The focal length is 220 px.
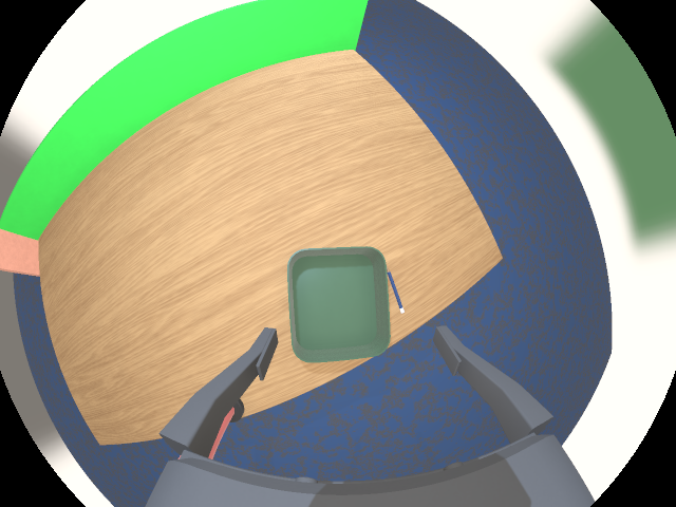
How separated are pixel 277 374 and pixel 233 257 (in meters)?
0.289

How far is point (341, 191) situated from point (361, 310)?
0.942ft

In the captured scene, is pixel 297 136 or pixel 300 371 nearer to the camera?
pixel 300 371

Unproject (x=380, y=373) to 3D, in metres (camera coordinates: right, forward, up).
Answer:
(0.256, 1.181, -0.716)

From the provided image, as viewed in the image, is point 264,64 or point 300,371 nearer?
point 300,371

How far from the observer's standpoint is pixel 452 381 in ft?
4.018

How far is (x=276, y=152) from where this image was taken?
529 mm

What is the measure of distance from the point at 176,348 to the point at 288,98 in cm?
77.4

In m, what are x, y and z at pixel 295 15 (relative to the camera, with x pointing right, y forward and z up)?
(-0.137, 0.408, 0.765)

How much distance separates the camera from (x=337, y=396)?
112.8 centimetres

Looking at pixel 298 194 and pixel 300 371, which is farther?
pixel 298 194

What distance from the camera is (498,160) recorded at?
62.85 inches

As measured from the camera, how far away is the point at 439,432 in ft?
3.777

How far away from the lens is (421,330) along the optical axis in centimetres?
125.4

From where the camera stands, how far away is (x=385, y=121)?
1.939 feet

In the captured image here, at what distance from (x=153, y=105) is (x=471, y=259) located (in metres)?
1.136

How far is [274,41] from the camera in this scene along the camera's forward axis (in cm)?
48.6
